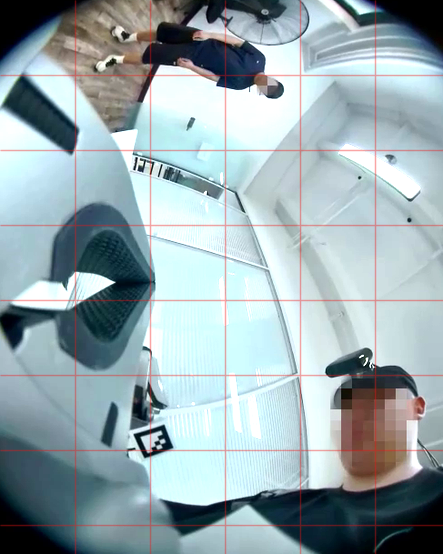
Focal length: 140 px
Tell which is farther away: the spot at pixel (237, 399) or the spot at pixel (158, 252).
spot at pixel (158, 252)

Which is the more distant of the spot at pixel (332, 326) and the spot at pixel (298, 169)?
spot at pixel (298, 169)

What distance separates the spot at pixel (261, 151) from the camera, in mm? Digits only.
1865

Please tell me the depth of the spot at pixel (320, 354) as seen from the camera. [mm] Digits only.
1175

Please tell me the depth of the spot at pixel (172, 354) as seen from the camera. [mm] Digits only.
663

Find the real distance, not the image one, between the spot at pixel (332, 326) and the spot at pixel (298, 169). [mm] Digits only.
2989

